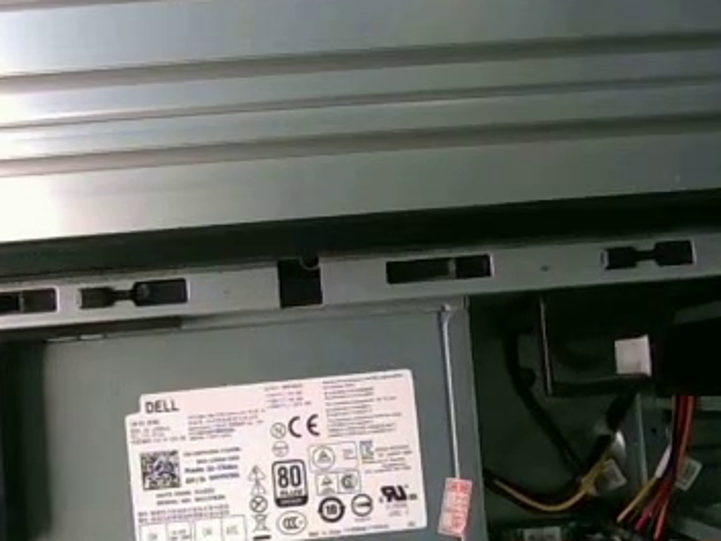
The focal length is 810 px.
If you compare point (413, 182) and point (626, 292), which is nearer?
point (626, 292)

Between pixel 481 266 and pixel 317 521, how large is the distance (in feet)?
0.261

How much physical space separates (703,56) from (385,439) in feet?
0.947

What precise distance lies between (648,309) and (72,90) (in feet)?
0.938

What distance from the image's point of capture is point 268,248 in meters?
0.208

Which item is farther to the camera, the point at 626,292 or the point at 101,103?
the point at 101,103

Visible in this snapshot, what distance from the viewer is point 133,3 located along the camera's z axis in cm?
39.3

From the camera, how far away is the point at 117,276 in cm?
20.5

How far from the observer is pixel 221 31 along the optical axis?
0.393 metres

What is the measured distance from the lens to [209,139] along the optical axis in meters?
0.386

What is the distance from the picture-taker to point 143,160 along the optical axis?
1.255ft

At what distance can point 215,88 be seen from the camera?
38.9 centimetres

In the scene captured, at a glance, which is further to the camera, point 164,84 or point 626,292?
point 164,84

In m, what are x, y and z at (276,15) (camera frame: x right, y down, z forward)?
(-0.040, -0.120, 0.396)

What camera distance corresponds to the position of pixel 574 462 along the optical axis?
35.9 cm

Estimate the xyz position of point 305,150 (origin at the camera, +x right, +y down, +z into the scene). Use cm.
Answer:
(-2.6, -5.6, 38.7)

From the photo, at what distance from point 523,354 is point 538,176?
85mm

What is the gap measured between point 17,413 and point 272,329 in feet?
0.233

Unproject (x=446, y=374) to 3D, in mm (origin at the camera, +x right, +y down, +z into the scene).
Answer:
(23, 28, 216)

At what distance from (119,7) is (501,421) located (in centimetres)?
26.5

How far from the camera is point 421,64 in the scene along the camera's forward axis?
0.397m
